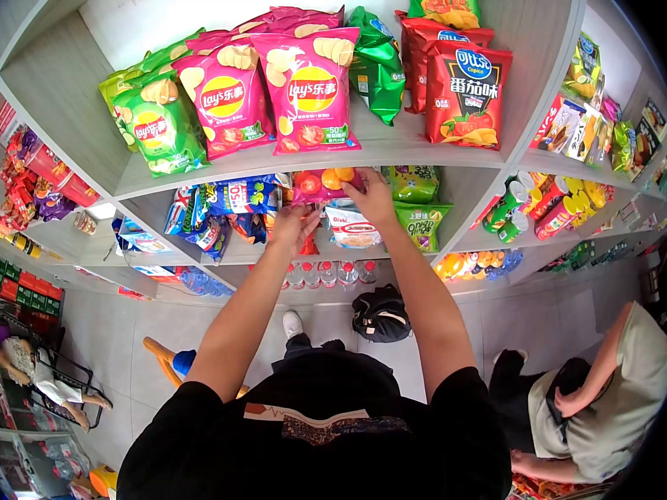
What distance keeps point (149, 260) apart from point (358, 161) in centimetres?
89.1

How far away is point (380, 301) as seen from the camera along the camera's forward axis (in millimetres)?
1111

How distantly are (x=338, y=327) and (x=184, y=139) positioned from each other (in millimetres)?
1268

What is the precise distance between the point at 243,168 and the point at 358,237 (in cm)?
38.6

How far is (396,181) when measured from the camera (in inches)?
25.55

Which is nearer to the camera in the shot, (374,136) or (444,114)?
(444,114)

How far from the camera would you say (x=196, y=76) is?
0.259m

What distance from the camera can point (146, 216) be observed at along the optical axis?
503 mm

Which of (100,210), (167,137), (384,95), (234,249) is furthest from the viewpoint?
(100,210)

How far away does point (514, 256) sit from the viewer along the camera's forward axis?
117.3 cm

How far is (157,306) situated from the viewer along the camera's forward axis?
1.397 meters

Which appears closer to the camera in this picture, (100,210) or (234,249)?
(234,249)

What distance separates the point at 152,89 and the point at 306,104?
0.226m

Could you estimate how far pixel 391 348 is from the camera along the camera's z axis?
1.291m

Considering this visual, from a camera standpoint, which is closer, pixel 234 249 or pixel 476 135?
pixel 476 135

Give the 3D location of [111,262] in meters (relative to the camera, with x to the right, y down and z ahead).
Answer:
(-0.930, 0.063, 0.782)

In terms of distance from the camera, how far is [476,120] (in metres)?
0.308

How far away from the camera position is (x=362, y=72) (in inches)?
13.43

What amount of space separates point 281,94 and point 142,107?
21.0 cm

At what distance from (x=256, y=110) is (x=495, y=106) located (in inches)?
14.40

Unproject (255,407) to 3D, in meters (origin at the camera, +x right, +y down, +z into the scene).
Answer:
(-0.080, 0.173, 0.232)

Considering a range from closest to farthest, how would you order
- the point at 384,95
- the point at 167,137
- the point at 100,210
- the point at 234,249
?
the point at 167,137 → the point at 384,95 → the point at 234,249 → the point at 100,210

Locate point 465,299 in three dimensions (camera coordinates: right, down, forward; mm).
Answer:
(815, 301, 1404)
